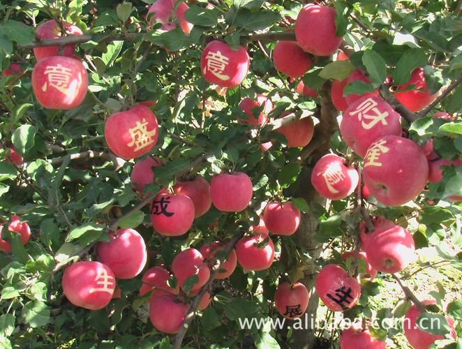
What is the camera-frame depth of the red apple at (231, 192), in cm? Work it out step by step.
Edges: (210, 192), (252, 192)
Actual span parallel to the image plane ≈ 11.1 cm
Span in pixels = 252 − 210 = 42 px
Focal length ≈ 460 px
Depth = focal length × actual span ÷ span in pixels = 460 × 11.1 ÷ 42 = 121.6 cm
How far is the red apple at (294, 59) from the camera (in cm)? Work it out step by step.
Edges: (272, 59), (311, 59)
Actual span parallel to the image plane ≈ 10.8 cm
Span in pixels = 311 − 272 = 39 px
Depth = focal length × actual span ÷ span in pixels = 460 × 10.8 ÷ 39 = 127.4 cm
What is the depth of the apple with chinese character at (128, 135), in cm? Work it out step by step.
Edges: (135, 105), (135, 158)
Actual span parallel to the image plane ≈ 12.0 cm
Span in pixels = 158 − 105 = 53 px
Depth = focal length × actual span ÷ span in pixels = 460 × 12.0 ÷ 53 = 104.2 cm
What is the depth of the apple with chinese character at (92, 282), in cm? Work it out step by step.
Edges: (62, 285), (116, 285)
Actual span parallel to the image plane ≈ 11.6 cm
Span in pixels = 116 − 62 = 54 px
Depth = focal length × actual span ÷ span in pixels = 460 × 11.6 ÷ 54 = 98.8 cm
